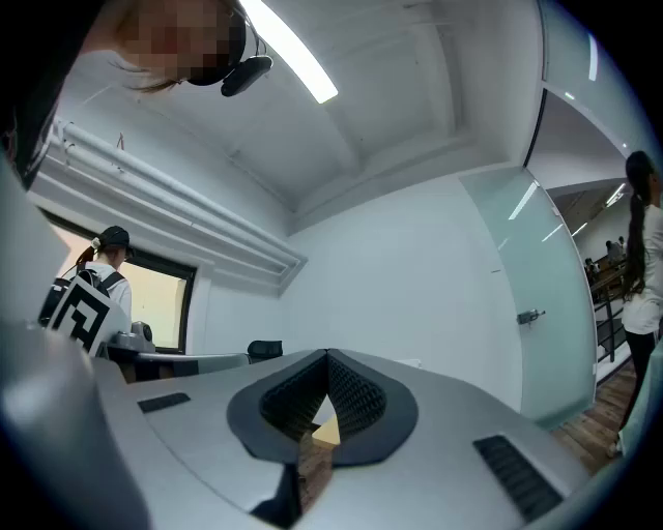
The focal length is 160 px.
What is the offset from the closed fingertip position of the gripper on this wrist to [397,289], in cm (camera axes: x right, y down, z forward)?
(59.4, 11.9, 120.2)

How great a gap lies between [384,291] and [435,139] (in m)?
2.233

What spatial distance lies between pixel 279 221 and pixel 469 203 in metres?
2.329

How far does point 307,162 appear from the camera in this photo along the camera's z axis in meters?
1.932

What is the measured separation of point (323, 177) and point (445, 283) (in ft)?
7.070

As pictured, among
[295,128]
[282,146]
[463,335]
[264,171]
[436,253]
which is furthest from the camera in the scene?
[264,171]

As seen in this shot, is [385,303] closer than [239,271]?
Yes

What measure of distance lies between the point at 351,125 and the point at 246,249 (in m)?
2.011

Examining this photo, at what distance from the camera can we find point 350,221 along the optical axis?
69.04 inches

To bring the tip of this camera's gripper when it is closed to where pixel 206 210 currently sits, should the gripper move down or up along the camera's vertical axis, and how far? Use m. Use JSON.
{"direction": "up", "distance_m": 0.519}

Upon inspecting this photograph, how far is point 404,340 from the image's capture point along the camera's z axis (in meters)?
1.162

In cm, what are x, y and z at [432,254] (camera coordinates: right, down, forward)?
(89.2, -13.7, 122.6)

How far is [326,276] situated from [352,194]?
4.089ft

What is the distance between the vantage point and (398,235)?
4.677 ft

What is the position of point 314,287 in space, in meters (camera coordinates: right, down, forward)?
(-0.181, 0.199, 1.760)

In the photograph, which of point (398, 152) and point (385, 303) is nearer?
point (385, 303)

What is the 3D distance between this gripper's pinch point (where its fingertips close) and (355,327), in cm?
140.3

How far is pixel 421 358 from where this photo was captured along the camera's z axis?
3.450ft

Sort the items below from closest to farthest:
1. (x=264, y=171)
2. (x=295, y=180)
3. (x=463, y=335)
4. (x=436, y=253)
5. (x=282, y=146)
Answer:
(x=463, y=335)
(x=436, y=253)
(x=282, y=146)
(x=264, y=171)
(x=295, y=180)

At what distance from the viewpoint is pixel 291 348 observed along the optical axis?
168.6cm

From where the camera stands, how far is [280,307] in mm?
1941

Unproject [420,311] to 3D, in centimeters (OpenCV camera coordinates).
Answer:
(73.7, 34.0, 116.5)

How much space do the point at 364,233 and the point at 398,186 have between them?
0.844m

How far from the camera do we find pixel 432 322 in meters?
1.092

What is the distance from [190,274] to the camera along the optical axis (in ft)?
4.038

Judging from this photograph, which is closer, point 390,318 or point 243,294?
point 390,318

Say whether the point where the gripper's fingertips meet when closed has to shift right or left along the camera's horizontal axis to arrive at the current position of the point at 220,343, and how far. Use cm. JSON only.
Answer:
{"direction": "left", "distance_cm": 103.2}
